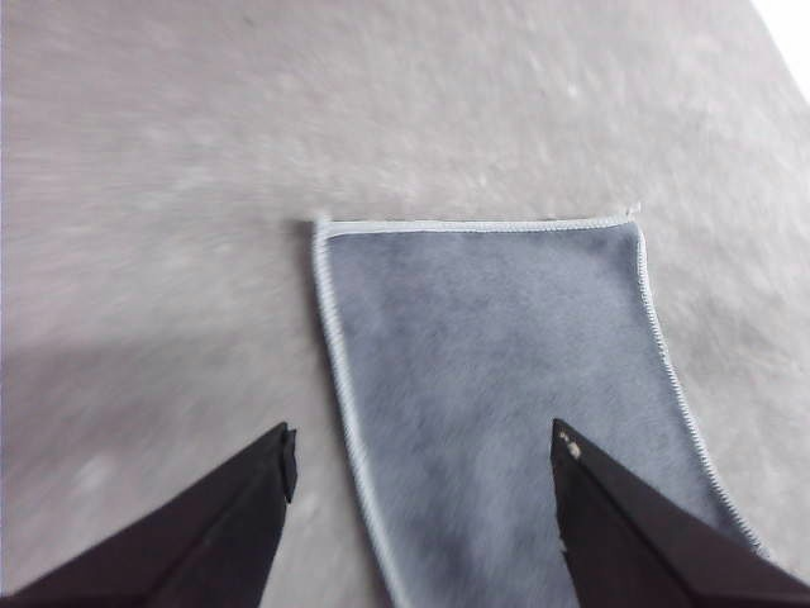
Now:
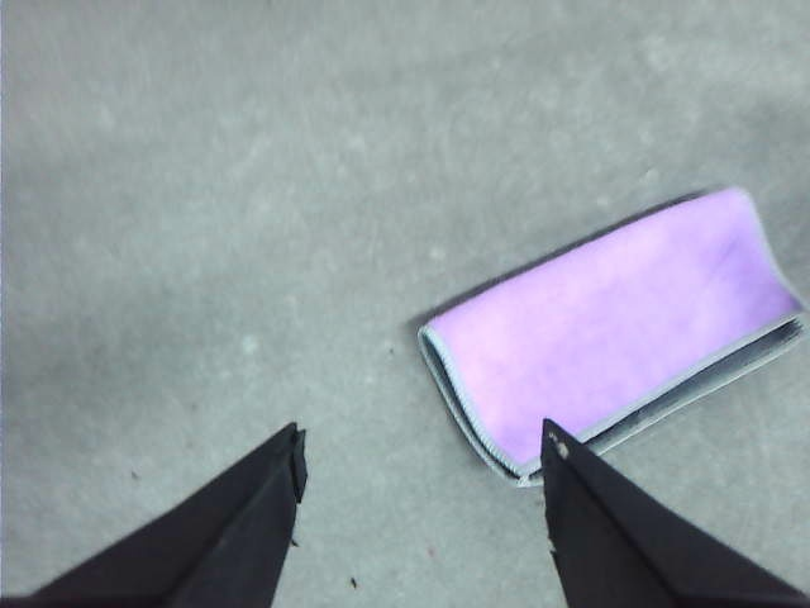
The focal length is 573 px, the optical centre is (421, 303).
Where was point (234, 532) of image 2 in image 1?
on the gripper
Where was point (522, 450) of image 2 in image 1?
out of view
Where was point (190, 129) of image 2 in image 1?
[96, 130]
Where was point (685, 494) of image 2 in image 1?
out of view
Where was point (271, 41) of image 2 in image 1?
[239, 68]
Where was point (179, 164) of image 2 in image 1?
[64, 169]
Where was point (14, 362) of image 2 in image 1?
out of view
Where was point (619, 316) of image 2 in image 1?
hidden
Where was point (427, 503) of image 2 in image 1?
out of view
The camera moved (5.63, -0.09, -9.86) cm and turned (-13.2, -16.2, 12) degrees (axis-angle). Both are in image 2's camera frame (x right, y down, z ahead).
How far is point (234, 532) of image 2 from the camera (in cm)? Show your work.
In image 1: it moves with the camera, so can't triangulate
Depth by eye ≈ 8.8 cm
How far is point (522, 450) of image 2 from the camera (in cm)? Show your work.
In image 1: out of view, so can't triangulate
Depth by eye ≈ 32.6 cm
